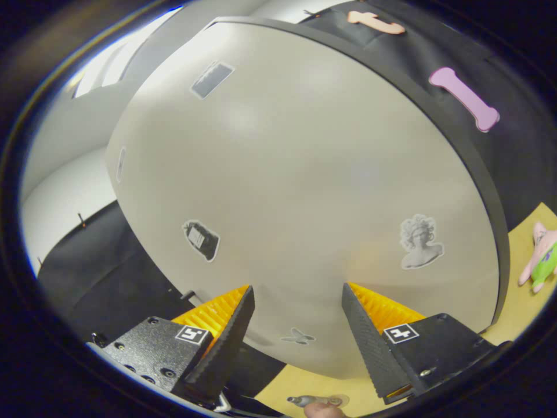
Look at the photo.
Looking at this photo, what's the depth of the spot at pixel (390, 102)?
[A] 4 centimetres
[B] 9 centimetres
B
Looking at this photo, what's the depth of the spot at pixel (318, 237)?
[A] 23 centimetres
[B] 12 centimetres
B
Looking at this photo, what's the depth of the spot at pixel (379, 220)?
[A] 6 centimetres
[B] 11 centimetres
B
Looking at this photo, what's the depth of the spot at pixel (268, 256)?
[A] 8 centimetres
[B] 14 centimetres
B
